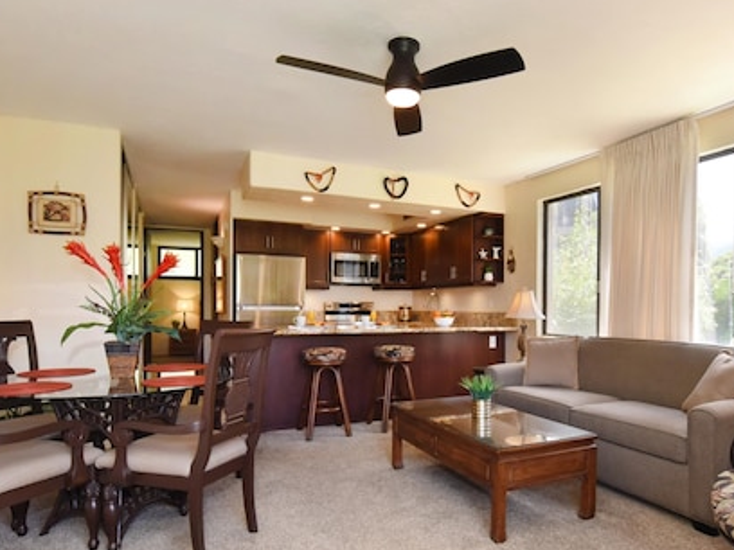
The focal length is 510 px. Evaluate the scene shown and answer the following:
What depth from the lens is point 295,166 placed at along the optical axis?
5171mm

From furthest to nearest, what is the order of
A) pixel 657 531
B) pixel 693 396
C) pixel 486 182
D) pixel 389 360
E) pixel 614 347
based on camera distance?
pixel 486 182 → pixel 389 360 → pixel 614 347 → pixel 693 396 → pixel 657 531

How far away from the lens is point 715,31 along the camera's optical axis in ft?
8.48

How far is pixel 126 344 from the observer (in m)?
2.83

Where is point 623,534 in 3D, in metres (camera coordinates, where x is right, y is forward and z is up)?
(1.31, 2.37, -1.33)

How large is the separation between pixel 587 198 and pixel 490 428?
3.17 meters

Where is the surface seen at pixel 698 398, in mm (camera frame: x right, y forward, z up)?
(2035, 2859, -755)

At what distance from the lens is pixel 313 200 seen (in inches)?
224

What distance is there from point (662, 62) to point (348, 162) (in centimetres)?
303

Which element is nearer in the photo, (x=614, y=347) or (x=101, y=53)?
(x=101, y=53)

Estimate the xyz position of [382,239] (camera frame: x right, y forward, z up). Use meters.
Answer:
(0.25, 7.42, 0.48)

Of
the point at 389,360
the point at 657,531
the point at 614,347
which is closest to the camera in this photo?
the point at 657,531

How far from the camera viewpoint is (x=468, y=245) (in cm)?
615

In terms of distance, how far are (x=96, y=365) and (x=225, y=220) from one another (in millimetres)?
3188

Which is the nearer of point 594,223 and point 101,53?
point 101,53

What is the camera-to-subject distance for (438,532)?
8.10ft

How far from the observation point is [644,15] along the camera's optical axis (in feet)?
8.12

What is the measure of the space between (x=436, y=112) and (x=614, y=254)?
6.65 ft

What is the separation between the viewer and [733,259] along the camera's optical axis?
356cm

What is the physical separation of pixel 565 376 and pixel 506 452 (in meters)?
1.97

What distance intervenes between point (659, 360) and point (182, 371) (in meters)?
3.29

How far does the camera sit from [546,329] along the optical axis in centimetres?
546

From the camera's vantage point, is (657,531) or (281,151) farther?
(281,151)
